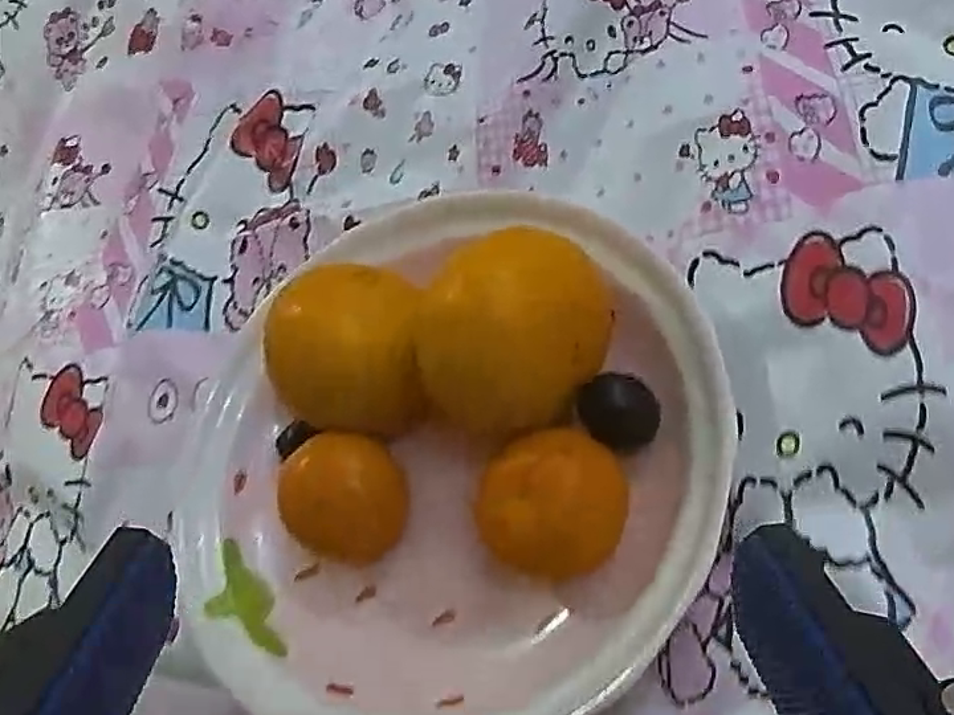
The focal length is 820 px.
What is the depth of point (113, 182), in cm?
41.8
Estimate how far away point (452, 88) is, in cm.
32.2
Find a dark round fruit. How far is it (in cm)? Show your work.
Pixel: (614, 403)
Edge pixels: (590, 381), (650, 441)
Size in the image = sqrt((650 - 590)**2 + (441 - 381)**2) = 85 px
Actual size ~ 2.5 cm
Depth = focal length * actual size / size in the image = 820 * 2.5 / 85 = 24.1 cm
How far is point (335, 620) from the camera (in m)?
0.265
